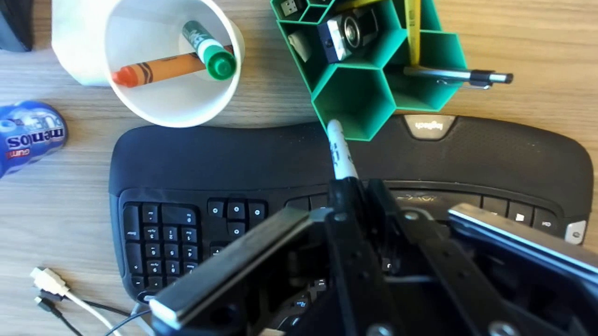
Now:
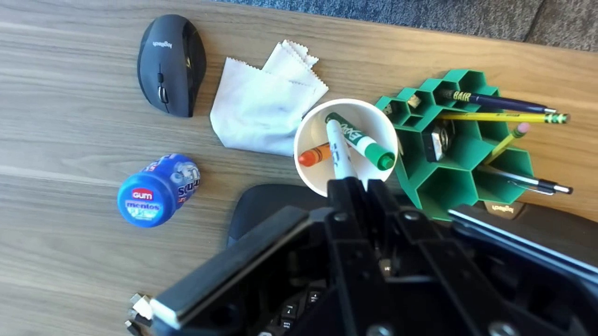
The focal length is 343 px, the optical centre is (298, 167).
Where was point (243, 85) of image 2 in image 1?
[80, 3]
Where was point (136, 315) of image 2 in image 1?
[41, 290]
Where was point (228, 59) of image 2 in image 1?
out of view
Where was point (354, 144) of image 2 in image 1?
[197, 53]
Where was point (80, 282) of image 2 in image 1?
out of view
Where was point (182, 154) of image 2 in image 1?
[35, 100]
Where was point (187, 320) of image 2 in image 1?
on the gripper
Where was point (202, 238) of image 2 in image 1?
[89, 199]
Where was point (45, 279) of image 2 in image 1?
out of view
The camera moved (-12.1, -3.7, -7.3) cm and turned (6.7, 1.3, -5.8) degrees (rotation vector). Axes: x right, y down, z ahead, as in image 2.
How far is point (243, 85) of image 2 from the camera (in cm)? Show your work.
Match in image 1: (80, 3)
Lens distortion: small
Corrected for the turn = (80, 3) rotated by (-6.7, -1.3, 5.8) degrees = (96, 28)
Disparity in x = 96 − 243 = -147 px
Pixels from centre = 96 − 298 = -202 px
Depth = (focal length × move right − pixels from centre × move ahead) ÷ disparity = (343 × (-12.1) − (-202) × (-7.3)) ÷ (-147) = (-4150.3 − 1474.6) ÷ (-147) = -5624.9 ÷ (-147) = 38.3 cm
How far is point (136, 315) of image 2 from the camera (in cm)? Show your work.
Match in image 1: (41, 290)
Lens distortion: small
Corrected for the turn = (41, 290) rotated by (-6.7, -1.3, 5.8) degrees = (2, 311)
Disparity in x = 2 − 136 = -134 px
Pixels from centre = 2 − 298 = -296 px
Depth = (focal length × move right − pixels from centre × move ahead) ÷ disparity = (343 × (-12.1) − (-296) × (-7.3)) ÷ (-134) = (-4150.3 − 2160.8) ÷ (-134) = -6311.1 ÷ (-134) = 47.1 cm
